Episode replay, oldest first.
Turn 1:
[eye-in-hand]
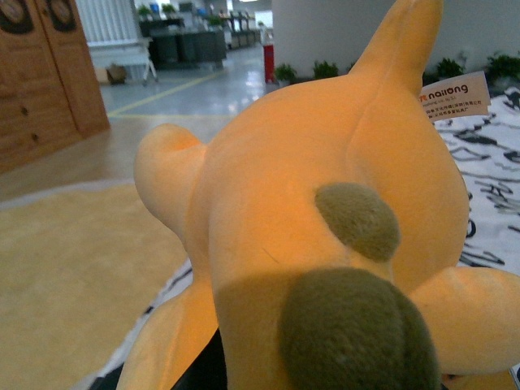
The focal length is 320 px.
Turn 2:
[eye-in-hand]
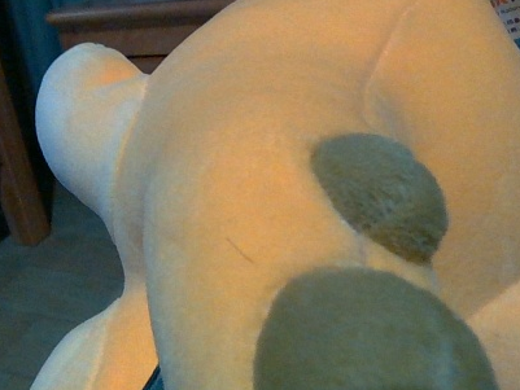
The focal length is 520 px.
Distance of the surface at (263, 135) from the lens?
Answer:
73 mm.
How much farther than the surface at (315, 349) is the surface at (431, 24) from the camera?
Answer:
65 mm.
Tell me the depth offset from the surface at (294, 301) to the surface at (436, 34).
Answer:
59 mm.
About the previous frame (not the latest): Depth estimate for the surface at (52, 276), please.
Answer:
1212 mm.
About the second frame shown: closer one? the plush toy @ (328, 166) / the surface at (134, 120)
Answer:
The plush toy @ (328, 166).
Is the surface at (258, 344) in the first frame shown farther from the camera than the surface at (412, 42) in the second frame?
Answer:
No.
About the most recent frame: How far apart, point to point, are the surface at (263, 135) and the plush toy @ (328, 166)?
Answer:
10 mm.
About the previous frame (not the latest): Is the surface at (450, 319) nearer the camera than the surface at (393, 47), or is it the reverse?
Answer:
The surface at (450, 319).
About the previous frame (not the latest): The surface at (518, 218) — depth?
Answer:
440 mm.
